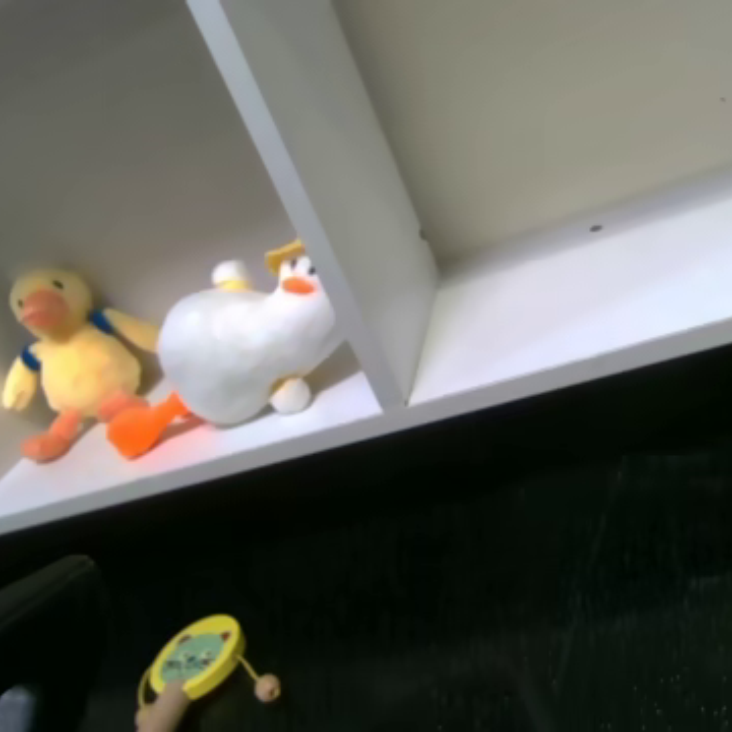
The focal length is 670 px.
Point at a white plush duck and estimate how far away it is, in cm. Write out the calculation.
Location: (249, 338)
Endpoints: (196, 293), (235, 421)
Span in the image = sqrt((235 - 196)**2 + (421 - 293)**2) = 134 px
Actual span ~ 7.3 cm
Distance from the camera = focal length * actual span / span in the image = 670 * 7.3 / 134 = 36.5 cm
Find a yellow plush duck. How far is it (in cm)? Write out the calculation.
Location: (90, 369)
Endpoints: (74, 439), (86, 285)
Span in the image = sqrt((86 - 74)**2 + (439 - 285)**2) = 154 px
Actual span ~ 10.7 cm
Distance from the camera = focal length * actual span / span in the image = 670 * 10.7 / 154 = 46.6 cm
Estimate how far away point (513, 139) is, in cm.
45.1
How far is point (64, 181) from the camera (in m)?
0.44
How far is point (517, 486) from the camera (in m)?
0.38
